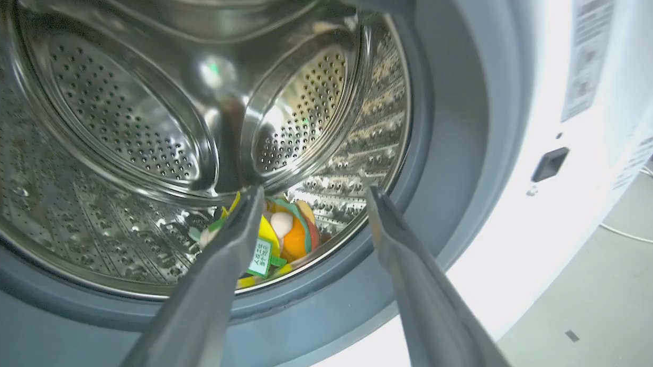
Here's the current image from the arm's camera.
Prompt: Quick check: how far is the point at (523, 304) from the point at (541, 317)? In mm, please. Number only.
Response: 377

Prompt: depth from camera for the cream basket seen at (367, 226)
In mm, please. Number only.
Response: no cream basket in this image

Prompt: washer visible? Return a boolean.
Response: true

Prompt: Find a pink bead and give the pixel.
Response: not visible

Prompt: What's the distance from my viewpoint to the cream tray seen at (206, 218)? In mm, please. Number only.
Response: not visible

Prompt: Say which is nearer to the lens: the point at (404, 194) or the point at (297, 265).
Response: point at (404, 194)

